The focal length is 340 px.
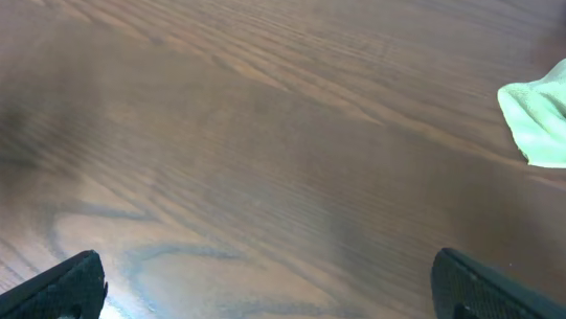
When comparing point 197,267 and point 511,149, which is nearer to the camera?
point 197,267

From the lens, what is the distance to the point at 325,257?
0.297 meters

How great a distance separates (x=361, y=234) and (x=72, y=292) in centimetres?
26.0

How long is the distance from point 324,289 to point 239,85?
8.83 inches

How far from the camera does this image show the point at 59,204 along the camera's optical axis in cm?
30.4

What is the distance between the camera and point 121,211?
0.999ft

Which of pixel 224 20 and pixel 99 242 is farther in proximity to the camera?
pixel 224 20

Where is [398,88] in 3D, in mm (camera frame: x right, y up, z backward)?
(126, 78, -379)

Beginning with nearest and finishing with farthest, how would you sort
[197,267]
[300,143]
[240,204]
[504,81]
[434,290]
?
[434,290]
[197,267]
[240,204]
[300,143]
[504,81]

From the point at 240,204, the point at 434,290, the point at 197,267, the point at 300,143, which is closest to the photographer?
the point at 434,290

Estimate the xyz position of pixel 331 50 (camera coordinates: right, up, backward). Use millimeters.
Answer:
(56, 128, -399)

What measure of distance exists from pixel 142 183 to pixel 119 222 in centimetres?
4.1

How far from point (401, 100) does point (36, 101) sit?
0.396m

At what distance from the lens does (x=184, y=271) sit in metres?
0.286

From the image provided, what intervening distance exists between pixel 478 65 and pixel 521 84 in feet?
0.175

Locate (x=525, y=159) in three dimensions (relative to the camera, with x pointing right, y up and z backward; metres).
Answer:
(0.239, 0.000, -0.348)

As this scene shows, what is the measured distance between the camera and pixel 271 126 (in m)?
0.351

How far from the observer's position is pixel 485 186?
333 millimetres

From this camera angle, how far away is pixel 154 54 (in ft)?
1.263

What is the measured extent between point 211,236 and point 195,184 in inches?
2.09

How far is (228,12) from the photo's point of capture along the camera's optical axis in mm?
420

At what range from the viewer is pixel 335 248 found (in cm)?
30.1

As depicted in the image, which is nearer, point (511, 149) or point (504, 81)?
point (511, 149)
